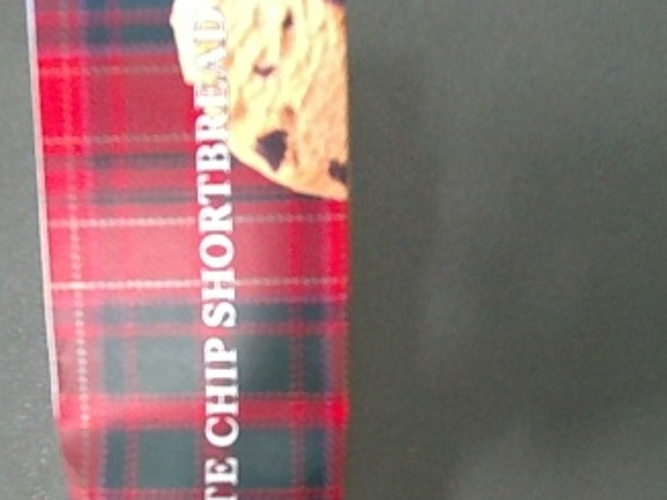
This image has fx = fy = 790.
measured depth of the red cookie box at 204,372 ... 0.101 m
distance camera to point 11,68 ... 0.189 m
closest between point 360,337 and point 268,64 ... Point 268,64
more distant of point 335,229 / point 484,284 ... Point 484,284
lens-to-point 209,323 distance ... 0.101 m
